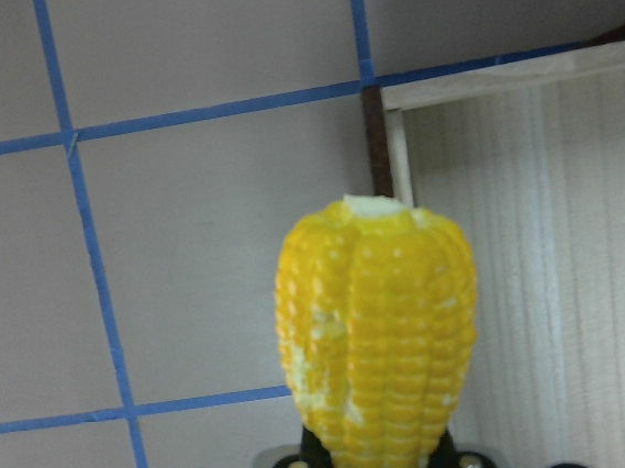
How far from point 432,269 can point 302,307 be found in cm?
3.1

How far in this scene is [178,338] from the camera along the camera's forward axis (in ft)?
1.430

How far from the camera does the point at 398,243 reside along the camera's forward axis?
11.5 centimetres

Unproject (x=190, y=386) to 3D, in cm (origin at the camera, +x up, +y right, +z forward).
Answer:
(-13.1, -10.5, 44.2)

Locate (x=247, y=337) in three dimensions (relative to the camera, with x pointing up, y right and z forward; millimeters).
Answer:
(-88, -55, 432)

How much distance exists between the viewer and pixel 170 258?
42.5 centimetres

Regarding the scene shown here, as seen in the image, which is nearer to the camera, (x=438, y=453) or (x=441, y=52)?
(x=438, y=453)

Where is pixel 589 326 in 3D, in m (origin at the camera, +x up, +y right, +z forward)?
(-0.071, 0.212, 0.383)

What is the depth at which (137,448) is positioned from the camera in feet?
1.494

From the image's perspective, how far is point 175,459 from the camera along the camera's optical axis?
1.491ft

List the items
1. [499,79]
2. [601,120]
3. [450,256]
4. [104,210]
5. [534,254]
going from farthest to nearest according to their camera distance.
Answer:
1. [104,210]
2. [534,254]
3. [601,120]
4. [499,79]
5. [450,256]

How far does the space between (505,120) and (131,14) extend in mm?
291

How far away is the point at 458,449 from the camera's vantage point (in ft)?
0.391

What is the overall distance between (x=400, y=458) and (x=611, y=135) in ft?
1.051

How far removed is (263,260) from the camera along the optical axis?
1.380ft

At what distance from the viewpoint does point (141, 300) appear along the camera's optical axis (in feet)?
1.419

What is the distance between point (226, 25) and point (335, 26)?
8.3cm

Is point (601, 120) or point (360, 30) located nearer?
point (601, 120)

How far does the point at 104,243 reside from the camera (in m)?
0.426

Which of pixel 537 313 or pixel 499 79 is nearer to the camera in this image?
pixel 499 79

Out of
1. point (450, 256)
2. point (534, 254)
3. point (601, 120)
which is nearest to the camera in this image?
point (450, 256)

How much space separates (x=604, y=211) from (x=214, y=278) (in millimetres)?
305

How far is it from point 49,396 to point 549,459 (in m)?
0.428
